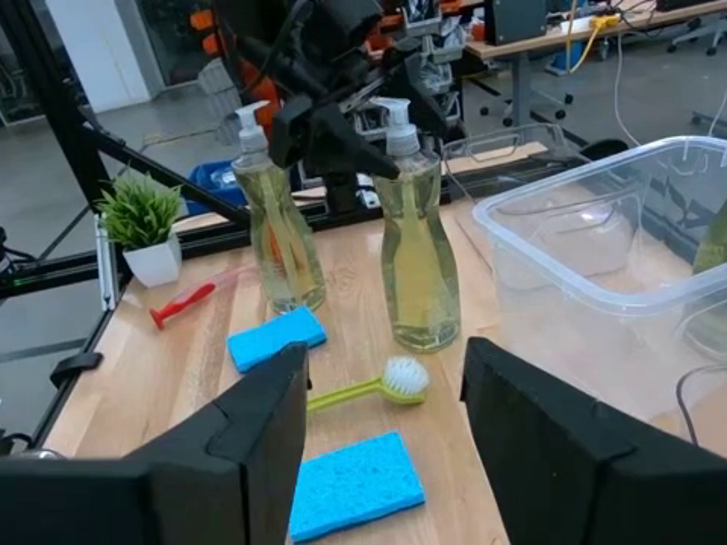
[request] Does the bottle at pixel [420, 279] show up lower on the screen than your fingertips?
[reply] no
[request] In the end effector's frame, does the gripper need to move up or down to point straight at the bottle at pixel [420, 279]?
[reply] down
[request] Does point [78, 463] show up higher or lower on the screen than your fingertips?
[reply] lower
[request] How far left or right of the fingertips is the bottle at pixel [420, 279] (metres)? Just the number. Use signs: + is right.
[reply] 0.070
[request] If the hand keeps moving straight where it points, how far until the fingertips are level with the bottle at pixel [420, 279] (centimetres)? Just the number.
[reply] 34.1
